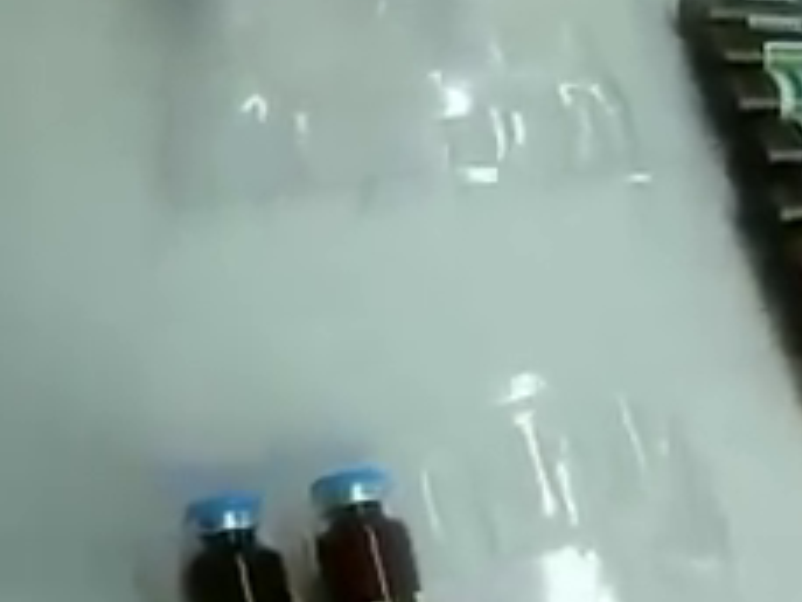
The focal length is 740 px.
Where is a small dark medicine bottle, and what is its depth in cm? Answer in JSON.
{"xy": [365, 558], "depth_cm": 11.7}
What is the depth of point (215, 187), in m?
0.183
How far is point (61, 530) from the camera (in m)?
0.144
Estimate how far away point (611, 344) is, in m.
0.171
